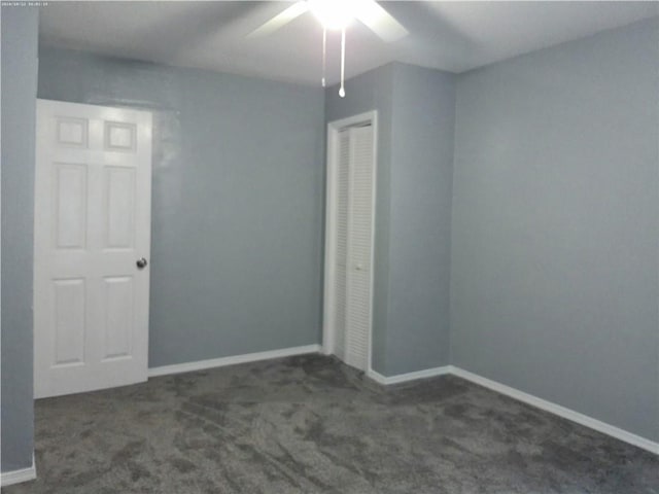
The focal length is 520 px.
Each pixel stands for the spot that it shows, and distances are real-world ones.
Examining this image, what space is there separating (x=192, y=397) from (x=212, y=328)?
74cm

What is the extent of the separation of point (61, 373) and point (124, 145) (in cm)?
159

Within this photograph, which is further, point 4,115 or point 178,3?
point 178,3

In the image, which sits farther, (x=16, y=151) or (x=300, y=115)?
(x=300, y=115)

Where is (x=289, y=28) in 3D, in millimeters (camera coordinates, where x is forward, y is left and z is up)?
(3031, 232, 1283)

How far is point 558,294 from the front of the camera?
3268 millimetres

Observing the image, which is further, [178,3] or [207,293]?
[207,293]

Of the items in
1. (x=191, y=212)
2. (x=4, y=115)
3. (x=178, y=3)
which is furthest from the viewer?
(x=191, y=212)

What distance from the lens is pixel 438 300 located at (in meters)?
4.00

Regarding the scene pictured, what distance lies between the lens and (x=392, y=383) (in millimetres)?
3783

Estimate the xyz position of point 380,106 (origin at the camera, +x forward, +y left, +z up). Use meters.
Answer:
(3.82, -0.38, 1.04)

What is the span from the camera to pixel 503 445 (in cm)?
285

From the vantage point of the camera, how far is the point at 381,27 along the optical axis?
2.27m

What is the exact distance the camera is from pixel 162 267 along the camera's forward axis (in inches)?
153

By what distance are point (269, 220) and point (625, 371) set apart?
108 inches

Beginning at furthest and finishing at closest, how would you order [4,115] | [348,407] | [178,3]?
[348,407]
[178,3]
[4,115]

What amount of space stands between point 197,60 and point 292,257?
173 cm

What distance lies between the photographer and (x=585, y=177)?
3.10 m

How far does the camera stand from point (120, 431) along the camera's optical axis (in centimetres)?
292

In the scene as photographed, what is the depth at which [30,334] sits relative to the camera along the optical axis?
2371 millimetres

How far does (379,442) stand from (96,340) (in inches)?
80.5

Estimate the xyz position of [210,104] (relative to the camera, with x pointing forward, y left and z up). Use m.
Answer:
(4.01, 0.92, 1.11)

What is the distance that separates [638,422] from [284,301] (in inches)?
105
